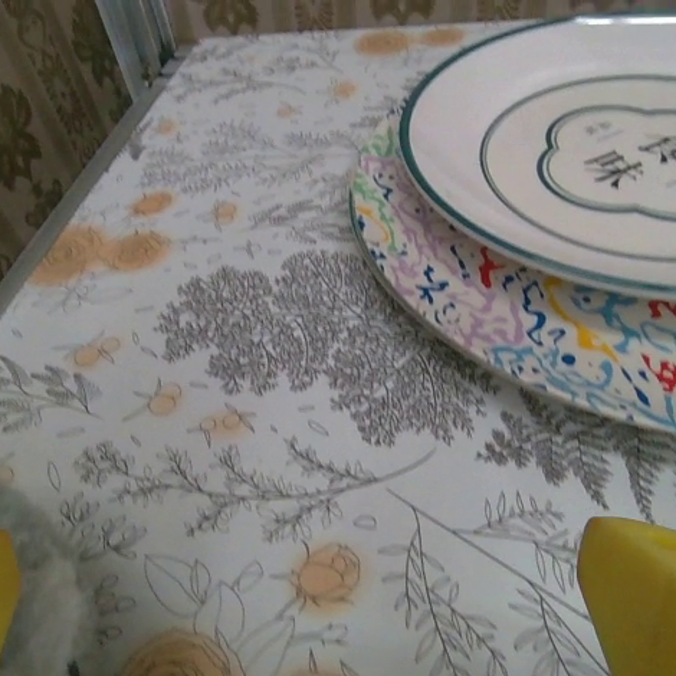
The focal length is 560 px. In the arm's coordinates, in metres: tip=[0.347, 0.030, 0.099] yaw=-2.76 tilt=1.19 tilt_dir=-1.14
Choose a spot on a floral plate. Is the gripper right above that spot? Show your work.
Floral plate: pixel (537, 322)
Spot straight below the gripper: (334, 668)
Error right in the picture ≈ 0.082 m
Error up in the picture ≈ 0.102 m
Picture right, in the arm's axes = (cos(yaw), sin(yaw)) = (cos(-2.76), sin(-2.76)) = (-0.928, -0.372)
Picture up, in the arm's axes = (-sin(yaw), cos(yaw)) = (0.372, -0.928)
Move = error right × picture right + error up × picture up = 0.082 × (-0.928, -0.372) + 0.102 × (0.372, -0.928) = (-0.038, -0.125) m
Target = tip + move = (0.347, 0.030) + (-0.038, -0.125) = (0.309, -0.095) m
Length of the move = √((-0.038)² + (-0.125)²) = 0.131 m
Lined up (within 0.02 m)? 0.131 ≥ 0.02, so no
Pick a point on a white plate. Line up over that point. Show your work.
White plate: pixel (594, 143)
Spot straight below the gripper: (334, 668)
Error right in the picture ≈ 0.134 m
Error up in the picture ≈ 0.197 m
Picture right, in the arm's axes = (cos(yaw), sin(yaw)) = (cos(-2.76), sin(-2.76)) = (-0.928, -0.372)
Picture up, in the arm's axes = (-sin(yaw), cos(yaw)) = (0.372, -0.928)
Move = error right × picture right + error up × picture up = 0.134 × (-0.928, -0.372) + 0.197 × (0.372, -0.928) = (-0.051, -0.233) m
Target = tip + move = (0.347, 0.030) + (-0.051, -0.233) = (0.296, -0.203) m
Length of the move = √((-0.051)² + (-0.233)²) = 0.239 m
Already lined up (within 0.02 m)? 0.239 ≥ 0.02, so no
